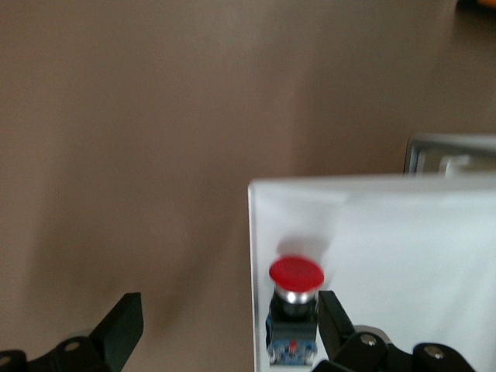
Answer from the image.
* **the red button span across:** 4.0 cm
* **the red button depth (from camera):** 22.1 cm
